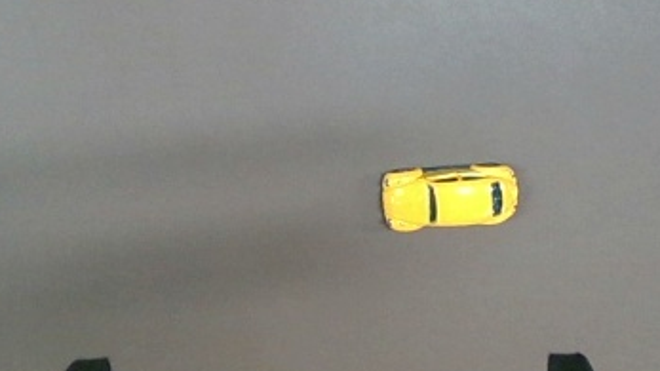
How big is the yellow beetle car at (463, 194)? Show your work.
Actual size ~ 10.7 cm
Endpoints: (382, 202), (518, 190)
Apparent size = sqrt((518 - 382)**2 + (202 - 190)**2) = 137 px
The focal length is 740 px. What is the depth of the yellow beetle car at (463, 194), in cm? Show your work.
Depth = focal length * actual size / apparent size = 740 * 10.7 / 137 = 57.8 cm
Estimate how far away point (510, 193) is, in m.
0.576
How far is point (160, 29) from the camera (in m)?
0.586
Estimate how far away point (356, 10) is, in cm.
58.5
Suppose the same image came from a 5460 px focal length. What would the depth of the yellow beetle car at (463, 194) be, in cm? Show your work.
Depth = focal length * actual size / apparent size = 5460 * 10.7 / 137 = 426.4 cm
